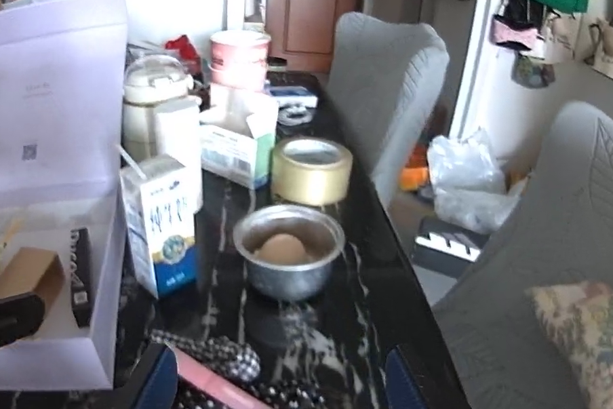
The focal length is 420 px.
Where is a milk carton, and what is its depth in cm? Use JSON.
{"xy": [156, 191], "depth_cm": 31.6}
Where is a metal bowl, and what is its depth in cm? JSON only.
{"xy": [318, 231], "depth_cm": 40.1}
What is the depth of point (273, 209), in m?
0.409
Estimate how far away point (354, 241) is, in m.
0.467
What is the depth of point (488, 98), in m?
1.792
